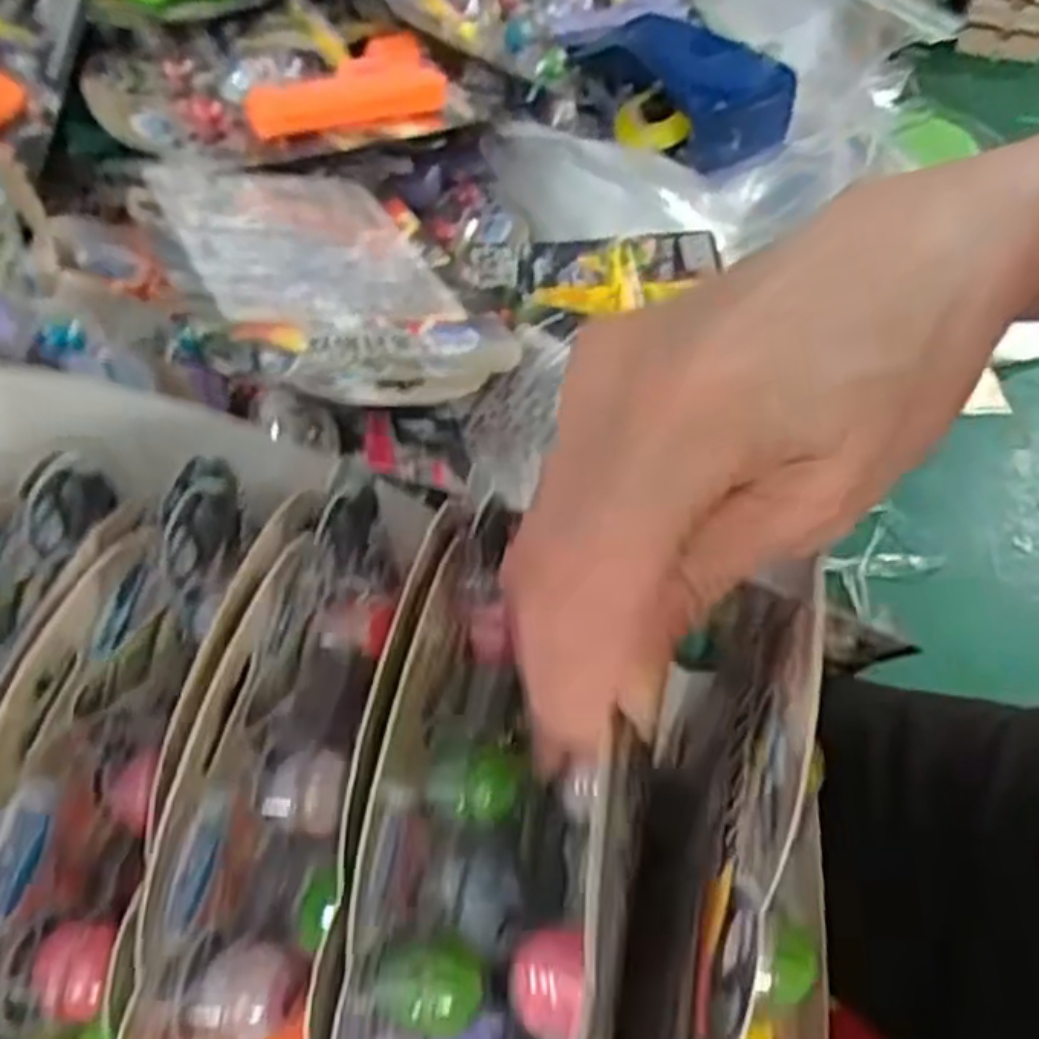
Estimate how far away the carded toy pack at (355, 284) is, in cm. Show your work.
Endpoints: (190, 162), (441, 404)
Physical size ≈ 16.1 cm
Size in the image = √((441 − 190)² + (404 − 162)²) = 349 px
Focal length ≈ 970 px
Distance from the camera = focal length × physical size ÷ size in the image = 970 × 16.1 ÷ 349 = 44.7 cm
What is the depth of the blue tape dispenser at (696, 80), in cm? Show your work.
Endpoints: (629, 20), (774, 146)
Physical size ≈ 13.8 cm
Size in the image = √((774 − 629)² + (146 − 20)²) = 192 px
Distance from the camera = focal length × physical size ÷ size in the image = 970 × 13.8 ÷ 192 = 69.7 cm
